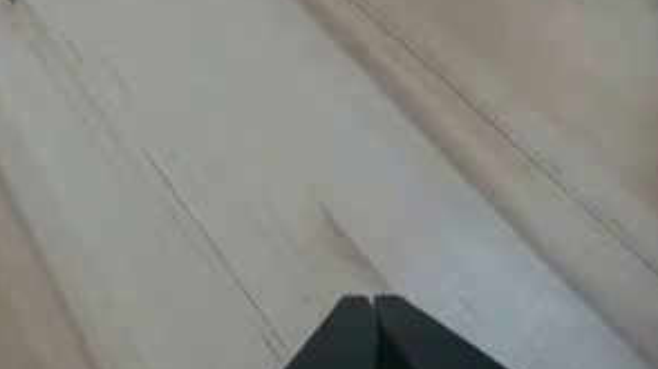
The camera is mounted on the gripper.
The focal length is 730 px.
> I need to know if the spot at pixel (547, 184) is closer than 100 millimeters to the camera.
No
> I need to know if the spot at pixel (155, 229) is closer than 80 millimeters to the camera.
No
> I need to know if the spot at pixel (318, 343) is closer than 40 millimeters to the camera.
No
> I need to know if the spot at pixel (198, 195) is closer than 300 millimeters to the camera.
Yes
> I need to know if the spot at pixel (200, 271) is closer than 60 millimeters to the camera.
No
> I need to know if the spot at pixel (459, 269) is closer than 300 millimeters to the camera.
Yes
